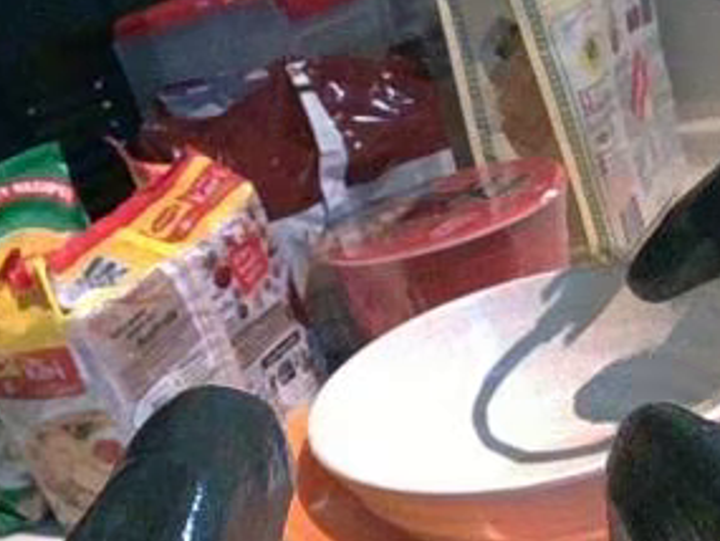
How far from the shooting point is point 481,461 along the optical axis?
1.227 feet

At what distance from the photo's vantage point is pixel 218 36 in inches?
23.95

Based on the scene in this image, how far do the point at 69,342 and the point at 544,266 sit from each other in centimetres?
21.6

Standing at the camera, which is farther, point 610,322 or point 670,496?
point 610,322

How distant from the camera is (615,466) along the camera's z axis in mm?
99

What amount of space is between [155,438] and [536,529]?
21.2 cm

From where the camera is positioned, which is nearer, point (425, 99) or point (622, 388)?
point (622, 388)

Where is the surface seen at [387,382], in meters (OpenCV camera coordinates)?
(0.010, 0.043, 0.393)

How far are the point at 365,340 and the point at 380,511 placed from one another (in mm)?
203

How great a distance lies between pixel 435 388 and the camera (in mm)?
398

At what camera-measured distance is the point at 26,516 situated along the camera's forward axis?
0.494 m

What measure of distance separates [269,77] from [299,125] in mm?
34

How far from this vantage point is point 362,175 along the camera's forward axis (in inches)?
21.95

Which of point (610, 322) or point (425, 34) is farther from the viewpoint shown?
point (425, 34)

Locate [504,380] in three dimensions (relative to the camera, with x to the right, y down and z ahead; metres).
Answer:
(0.056, 0.044, 0.403)

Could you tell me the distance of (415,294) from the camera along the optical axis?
1.560 ft

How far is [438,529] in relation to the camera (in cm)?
29.4
